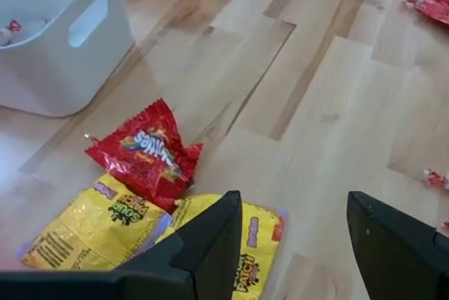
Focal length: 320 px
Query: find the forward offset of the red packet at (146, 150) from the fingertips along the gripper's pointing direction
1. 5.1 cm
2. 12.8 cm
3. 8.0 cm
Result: 2
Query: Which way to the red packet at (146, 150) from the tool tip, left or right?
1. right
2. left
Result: 2
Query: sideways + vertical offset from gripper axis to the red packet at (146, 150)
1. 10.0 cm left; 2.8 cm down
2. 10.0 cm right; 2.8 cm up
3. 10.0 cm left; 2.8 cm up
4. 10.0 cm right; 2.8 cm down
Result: 1
